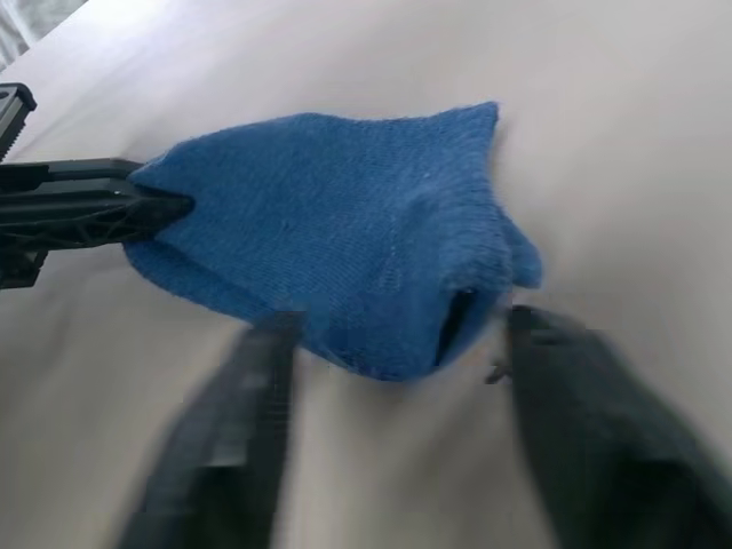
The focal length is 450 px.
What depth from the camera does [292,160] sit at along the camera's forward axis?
174mm

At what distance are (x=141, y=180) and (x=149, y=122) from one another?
13.6 centimetres

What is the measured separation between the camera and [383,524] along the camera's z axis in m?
0.105

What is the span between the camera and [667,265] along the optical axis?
0.117 meters

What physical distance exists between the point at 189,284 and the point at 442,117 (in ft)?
0.374

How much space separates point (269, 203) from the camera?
0.559ft

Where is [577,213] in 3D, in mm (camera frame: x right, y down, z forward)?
(65, -18, 134)

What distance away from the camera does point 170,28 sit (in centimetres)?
37.0

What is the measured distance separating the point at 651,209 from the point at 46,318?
251 millimetres

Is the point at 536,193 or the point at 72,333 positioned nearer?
the point at 536,193

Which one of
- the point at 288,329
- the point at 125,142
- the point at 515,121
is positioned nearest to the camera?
the point at 288,329

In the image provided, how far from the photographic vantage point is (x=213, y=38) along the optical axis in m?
0.324

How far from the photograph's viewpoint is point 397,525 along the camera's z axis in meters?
0.104

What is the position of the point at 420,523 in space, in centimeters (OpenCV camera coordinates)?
(1.4, 5.7, 10.2)

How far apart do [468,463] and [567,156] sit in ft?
0.336

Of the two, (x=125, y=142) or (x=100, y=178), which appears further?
(x=125, y=142)

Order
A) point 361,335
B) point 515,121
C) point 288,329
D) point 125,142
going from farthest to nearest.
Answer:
1. point 125,142
2. point 515,121
3. point 361,335
4. point 288,329

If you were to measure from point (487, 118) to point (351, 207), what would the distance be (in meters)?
0.057

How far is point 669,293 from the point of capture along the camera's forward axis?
0.370ft

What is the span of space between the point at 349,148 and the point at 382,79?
61 millimetres

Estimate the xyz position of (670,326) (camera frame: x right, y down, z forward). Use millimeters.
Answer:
(76, 13, 108)

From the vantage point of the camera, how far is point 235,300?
161 mm

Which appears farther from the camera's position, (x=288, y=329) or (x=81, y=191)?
(x=81, y=191)
